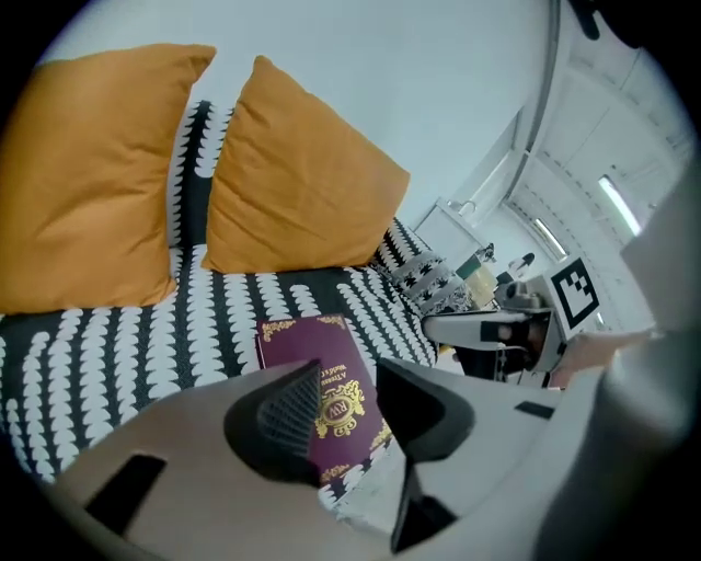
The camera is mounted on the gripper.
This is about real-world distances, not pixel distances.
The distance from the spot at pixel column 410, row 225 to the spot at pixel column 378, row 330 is 1054 mm.
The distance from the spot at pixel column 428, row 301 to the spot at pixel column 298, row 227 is 457 mm.
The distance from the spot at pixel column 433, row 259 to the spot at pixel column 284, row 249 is 460 mm.
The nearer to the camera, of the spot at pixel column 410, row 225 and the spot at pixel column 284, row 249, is the spot at pixel column 284, row 249.
